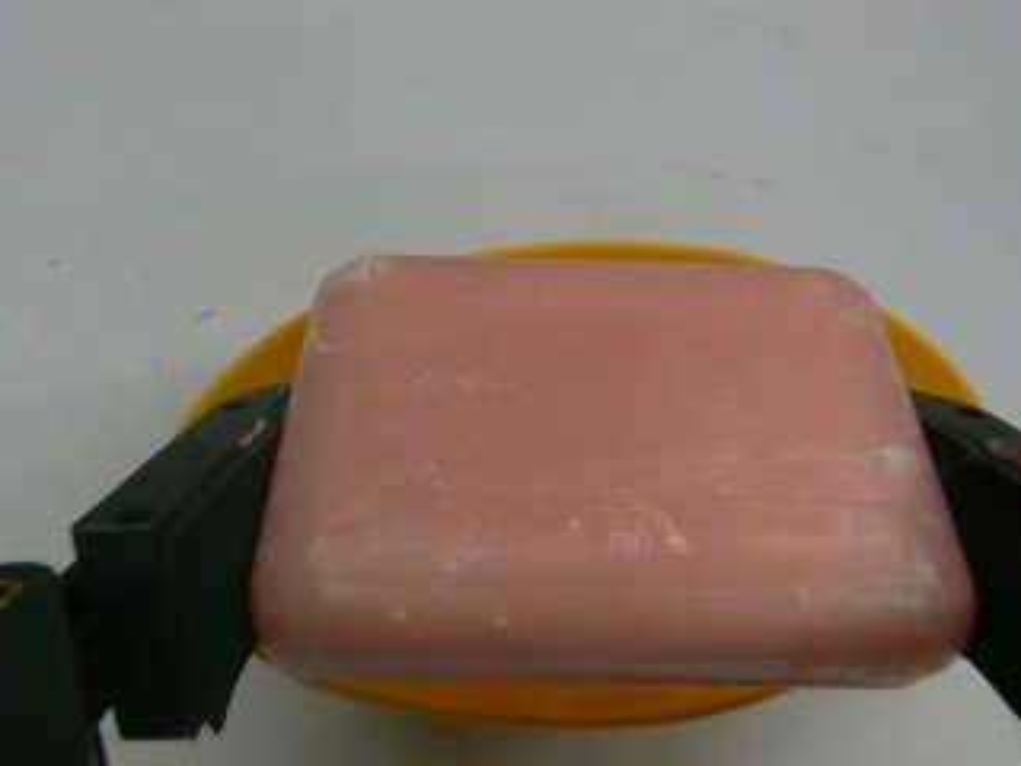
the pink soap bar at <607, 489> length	72 millimeters.
